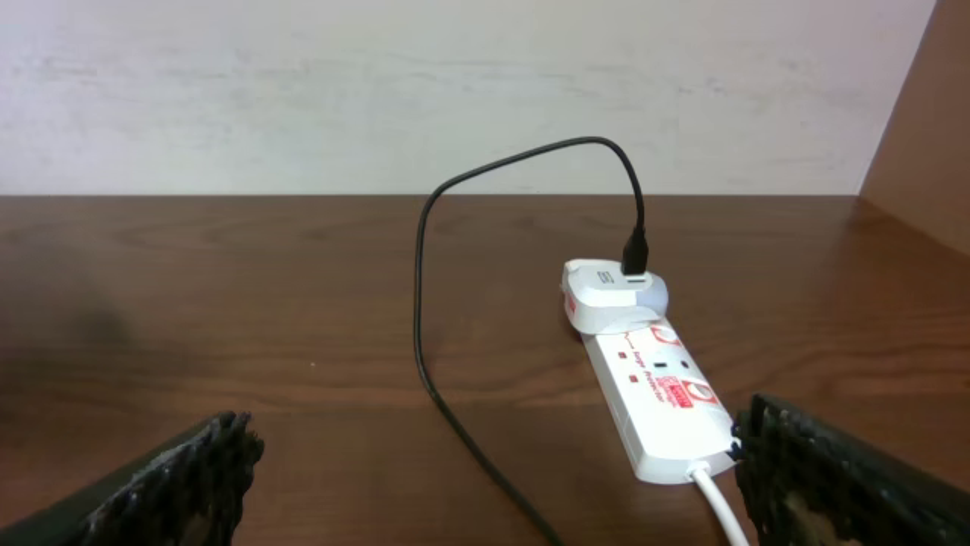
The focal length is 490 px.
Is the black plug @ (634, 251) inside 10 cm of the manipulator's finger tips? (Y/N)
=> N
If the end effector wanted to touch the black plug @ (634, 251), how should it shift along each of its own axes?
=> 10.6 cm right, 5.9 cm down, 24.7 cm forward
